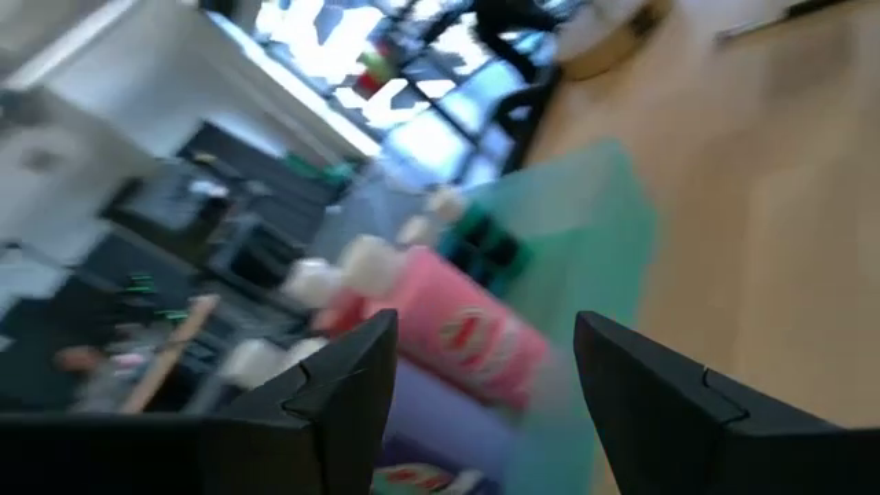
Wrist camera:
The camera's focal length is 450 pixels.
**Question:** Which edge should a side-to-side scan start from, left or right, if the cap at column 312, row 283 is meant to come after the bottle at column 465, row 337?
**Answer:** right

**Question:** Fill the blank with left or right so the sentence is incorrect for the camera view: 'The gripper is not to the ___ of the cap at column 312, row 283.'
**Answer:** right

